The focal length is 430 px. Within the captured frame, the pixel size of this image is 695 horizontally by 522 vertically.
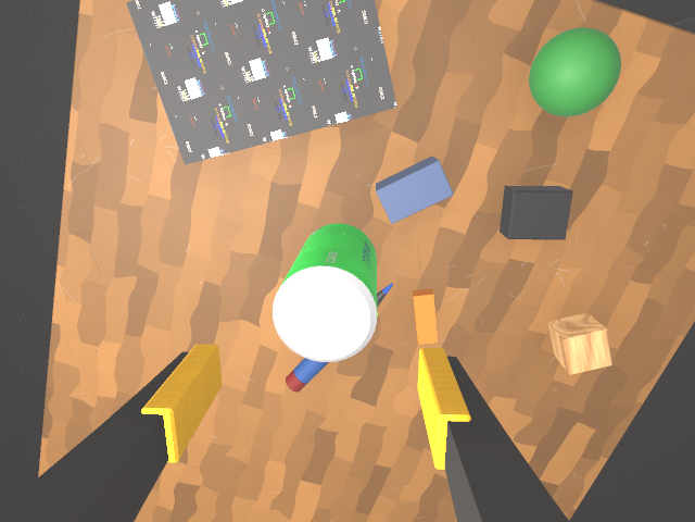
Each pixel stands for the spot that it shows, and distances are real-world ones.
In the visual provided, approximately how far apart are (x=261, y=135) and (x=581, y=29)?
23.1 centimetres

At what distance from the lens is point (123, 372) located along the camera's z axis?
434mm

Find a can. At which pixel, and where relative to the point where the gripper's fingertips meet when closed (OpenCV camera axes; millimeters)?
(329,296), offset (-4, -4, 158)

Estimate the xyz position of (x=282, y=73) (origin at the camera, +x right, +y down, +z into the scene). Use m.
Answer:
(-0.047, -0.137, 0.316)

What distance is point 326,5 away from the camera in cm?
30.1

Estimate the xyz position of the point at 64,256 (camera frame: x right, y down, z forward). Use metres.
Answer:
(-0.261, -0.005, 0.398)

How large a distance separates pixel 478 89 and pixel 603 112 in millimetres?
98

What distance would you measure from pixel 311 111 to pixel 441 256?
0.16 metres

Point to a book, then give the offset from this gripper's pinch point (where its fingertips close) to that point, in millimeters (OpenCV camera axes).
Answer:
[262,67], offset (-55, -167, 211)

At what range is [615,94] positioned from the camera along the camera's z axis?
329 mm

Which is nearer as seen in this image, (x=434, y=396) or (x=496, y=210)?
(x=434, y=396)

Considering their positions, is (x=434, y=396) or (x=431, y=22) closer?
(x=434, y=396)

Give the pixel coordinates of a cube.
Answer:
(580, 343)

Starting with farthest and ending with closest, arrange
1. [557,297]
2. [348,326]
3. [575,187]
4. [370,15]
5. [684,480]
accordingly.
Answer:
[684,480], [557,297], [575,187], [370,15], [348,326]

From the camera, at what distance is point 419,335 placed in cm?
38.7

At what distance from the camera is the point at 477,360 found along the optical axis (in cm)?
40.6

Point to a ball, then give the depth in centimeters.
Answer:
(575, 72), 27.7 centimeters

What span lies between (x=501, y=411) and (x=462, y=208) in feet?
0.68

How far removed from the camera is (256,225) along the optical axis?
14.89 inches

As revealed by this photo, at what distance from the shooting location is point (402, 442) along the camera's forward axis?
1.443 ft

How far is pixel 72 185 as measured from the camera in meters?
0.38

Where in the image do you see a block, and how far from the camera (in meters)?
(414, 189), 0.320 meters
